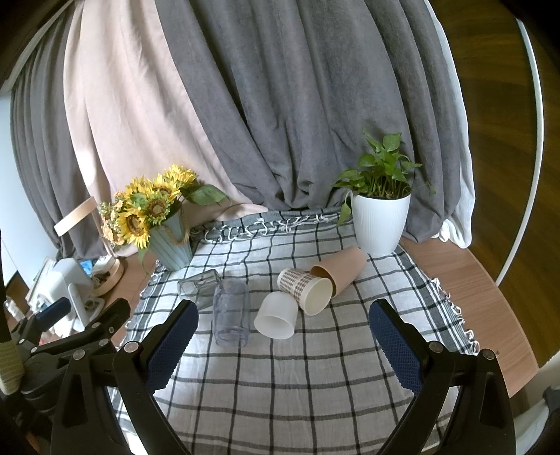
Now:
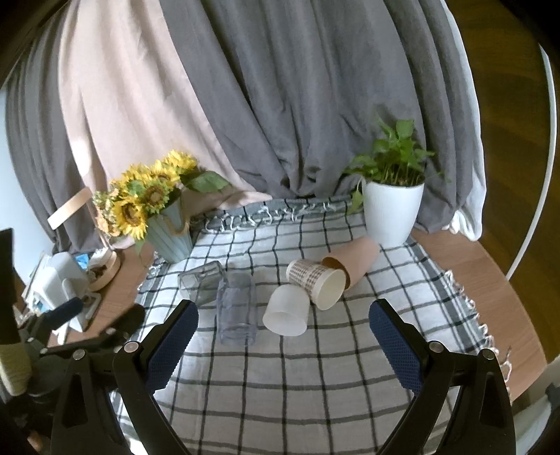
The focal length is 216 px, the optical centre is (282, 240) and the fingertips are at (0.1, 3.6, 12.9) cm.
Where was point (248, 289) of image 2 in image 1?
[242, 296]
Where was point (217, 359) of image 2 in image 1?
[213, 360]
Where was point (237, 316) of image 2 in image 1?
[232, 320]
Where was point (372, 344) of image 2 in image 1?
[356, 347]
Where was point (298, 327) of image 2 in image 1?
[286, 330]
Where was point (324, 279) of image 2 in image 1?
[311, 287]
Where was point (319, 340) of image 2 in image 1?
[306, 343]
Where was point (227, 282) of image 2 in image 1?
[222, 289]
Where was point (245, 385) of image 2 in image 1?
[237, 383]
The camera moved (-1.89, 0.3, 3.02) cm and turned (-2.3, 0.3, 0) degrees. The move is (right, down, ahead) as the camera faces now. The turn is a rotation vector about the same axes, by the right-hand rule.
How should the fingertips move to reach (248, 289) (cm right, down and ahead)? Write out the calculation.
Same point in image 1: (242, 296)
Lens distortion: small
Corrected for the turn = (242, 296) rotated by (2.3, -0.3, 0) degrees = (241, 287)
Disparity in x = 241 − 248 = -7 px, too small to triangulate
Estimated depth ≈ 34.2 cm
Right of the camera ≈ -5.6 cm
Down from the camera ≈ 8.0 cm
Offset = (right, down, depth) − fingertips = (-5.6, 8.0, 34.2) − (0.1, 3.6, 12.9) = (-5.7, 4.4, 21.3) cm
Between the fingers? no
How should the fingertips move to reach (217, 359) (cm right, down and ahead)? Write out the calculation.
Same point in image 1: (213, 360)
Lens distortion: too large to triangulate
Estimated depth ≈ 30.0 cm
Right of the camera ≈ -10.5 cm
Down from the camera ≈ 19.3 cm
Offset = (right, down, depth) − fingertips = (-10.5, 19.3, 30.0) − (0.1, 3.6, 12.9) = (-10.6, 15.7, 17.1) cm
Between the fingers? no
